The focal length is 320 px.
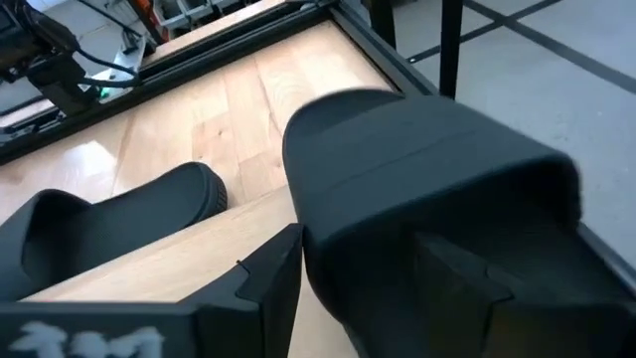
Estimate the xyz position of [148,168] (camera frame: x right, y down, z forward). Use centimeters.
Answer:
(-18.3, -1.5, 34.1)

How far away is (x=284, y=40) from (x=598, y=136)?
132.1 centimetres

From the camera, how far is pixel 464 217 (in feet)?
0.34

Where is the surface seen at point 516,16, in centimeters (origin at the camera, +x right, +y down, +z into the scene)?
(113.0, -95.2, 181.6)

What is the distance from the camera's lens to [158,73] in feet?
1.54

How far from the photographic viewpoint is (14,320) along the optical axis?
0.04m

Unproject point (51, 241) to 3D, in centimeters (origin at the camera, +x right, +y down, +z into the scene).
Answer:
(-20.2, 4.4, 23.7)

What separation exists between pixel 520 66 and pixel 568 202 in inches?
70.78

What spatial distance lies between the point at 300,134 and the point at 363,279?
3.19 inches

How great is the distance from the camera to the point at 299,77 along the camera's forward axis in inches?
14.54

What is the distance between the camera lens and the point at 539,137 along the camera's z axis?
1.25m

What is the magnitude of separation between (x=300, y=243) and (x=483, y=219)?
0.199 feet

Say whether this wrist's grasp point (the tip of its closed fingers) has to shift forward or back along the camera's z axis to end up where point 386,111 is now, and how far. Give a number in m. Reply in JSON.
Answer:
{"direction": "forward", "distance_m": 0.028}

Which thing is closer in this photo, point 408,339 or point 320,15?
point 408,339

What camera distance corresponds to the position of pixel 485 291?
0.06 metres

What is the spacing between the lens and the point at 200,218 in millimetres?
235

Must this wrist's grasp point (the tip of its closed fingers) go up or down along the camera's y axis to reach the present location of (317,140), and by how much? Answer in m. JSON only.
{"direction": "up", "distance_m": 0.037}

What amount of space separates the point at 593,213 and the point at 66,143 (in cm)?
136.8

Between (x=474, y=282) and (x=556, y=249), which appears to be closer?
(x=474, y=282)

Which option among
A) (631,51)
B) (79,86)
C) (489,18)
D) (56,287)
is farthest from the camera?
(489,18)

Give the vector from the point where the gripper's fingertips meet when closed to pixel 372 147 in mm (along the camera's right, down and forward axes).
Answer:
(9, -31, 11)

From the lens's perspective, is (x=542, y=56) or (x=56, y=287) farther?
(x=542, y=56)

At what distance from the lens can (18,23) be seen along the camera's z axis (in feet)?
1.14

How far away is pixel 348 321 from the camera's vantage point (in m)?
0.11

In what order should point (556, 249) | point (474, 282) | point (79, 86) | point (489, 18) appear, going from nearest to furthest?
point (474, 282), point (556, 249), point (79, 86), point (489, 18)

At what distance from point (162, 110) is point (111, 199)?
17.5 cm

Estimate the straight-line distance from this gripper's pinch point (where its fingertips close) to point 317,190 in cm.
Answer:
1.9
